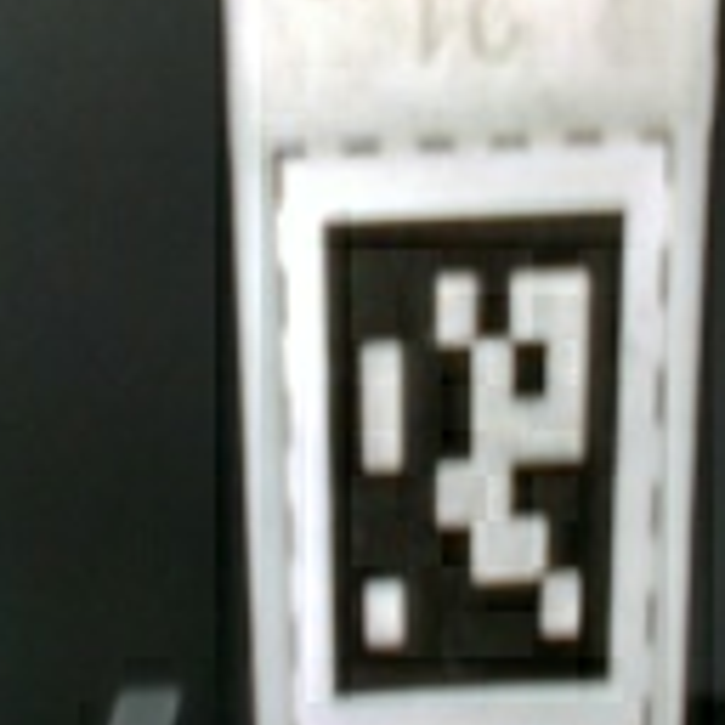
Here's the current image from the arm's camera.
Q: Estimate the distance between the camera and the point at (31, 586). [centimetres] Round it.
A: 10
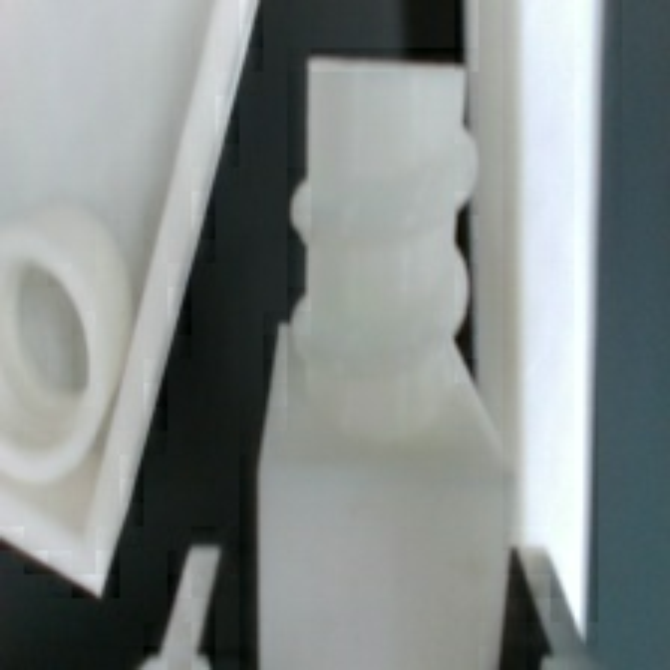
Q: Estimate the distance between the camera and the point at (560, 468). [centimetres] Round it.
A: 14
